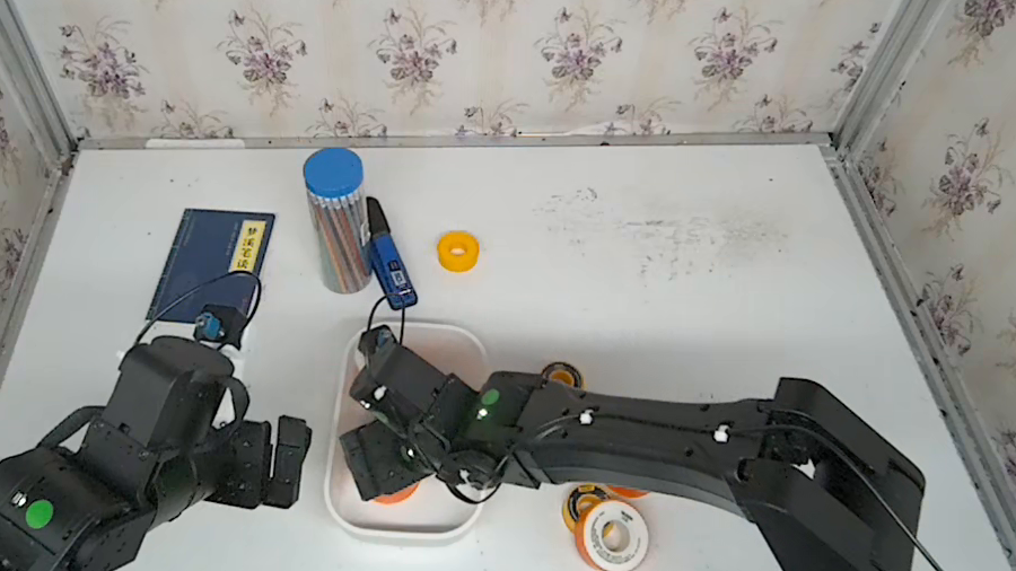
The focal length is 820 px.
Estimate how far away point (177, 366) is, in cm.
51.2
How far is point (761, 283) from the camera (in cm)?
109.5
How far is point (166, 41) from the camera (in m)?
1.137
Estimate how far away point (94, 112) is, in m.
1.229
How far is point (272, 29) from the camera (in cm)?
113.6
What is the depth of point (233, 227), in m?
1.118
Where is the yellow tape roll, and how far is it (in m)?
(458, 252), 1.098 m
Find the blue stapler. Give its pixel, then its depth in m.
(397, 288), 1.028 m
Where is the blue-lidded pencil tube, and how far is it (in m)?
(335, 177), 0.935 m
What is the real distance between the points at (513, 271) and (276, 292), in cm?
31.0
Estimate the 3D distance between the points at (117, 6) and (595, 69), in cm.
66.5
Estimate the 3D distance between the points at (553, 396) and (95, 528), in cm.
32.0
